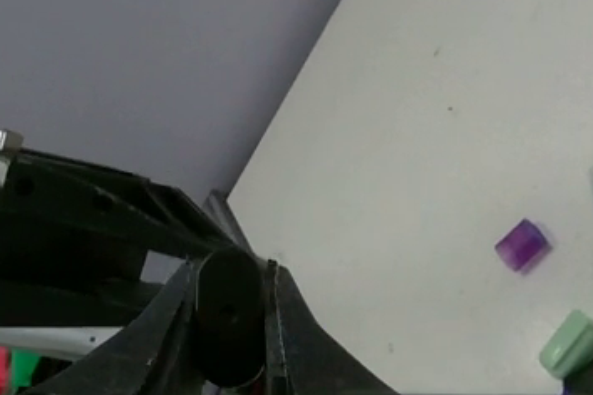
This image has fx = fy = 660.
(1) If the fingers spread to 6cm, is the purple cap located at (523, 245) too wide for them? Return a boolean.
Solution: false
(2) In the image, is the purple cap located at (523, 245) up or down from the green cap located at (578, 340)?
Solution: up
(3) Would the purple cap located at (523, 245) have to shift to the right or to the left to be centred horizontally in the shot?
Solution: left
